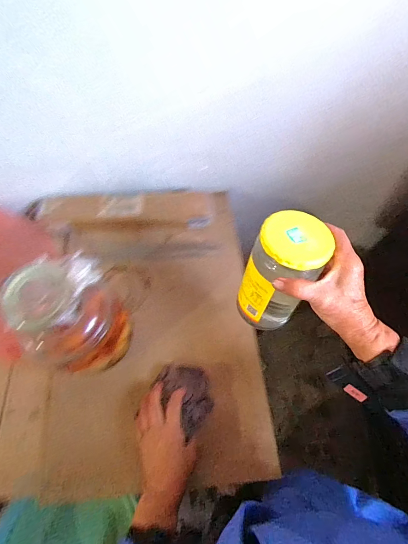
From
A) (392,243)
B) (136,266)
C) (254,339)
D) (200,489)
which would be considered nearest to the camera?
(200,489)

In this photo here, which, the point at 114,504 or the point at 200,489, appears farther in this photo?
the point at 114,504

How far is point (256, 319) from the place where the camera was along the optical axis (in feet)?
1.40

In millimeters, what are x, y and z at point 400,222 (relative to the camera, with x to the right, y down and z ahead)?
(496, -124, 760)

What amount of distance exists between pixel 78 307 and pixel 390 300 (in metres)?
0.81

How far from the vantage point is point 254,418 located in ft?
1.65

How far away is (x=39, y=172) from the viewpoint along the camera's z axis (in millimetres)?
674

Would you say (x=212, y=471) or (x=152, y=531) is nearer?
(x=152, y=531)

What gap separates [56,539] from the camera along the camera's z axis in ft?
2.88

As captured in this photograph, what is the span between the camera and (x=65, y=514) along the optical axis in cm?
91.3

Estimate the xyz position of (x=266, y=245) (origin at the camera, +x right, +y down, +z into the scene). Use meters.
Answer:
(0.071, -0.030, 0.339)

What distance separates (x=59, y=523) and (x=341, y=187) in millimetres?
1271

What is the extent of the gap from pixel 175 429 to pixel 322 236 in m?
0.35

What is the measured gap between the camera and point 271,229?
348 mm

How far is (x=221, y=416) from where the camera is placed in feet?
1.63

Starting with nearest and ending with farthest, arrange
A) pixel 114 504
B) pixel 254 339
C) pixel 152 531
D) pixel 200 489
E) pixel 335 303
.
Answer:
pixel 335 303 → pixel 152 531 → pixel 200 489 → pixel 254 339 → pixel 114 504

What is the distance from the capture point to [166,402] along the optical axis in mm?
470

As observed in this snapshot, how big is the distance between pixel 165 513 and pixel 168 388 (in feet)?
0.53

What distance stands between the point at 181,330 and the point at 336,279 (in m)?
0.33

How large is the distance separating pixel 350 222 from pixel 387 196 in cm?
10.8

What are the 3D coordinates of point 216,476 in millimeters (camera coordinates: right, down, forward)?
(19, 306, 446)

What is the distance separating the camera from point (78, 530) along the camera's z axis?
36.82 inches

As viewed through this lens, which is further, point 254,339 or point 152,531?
point 254,339
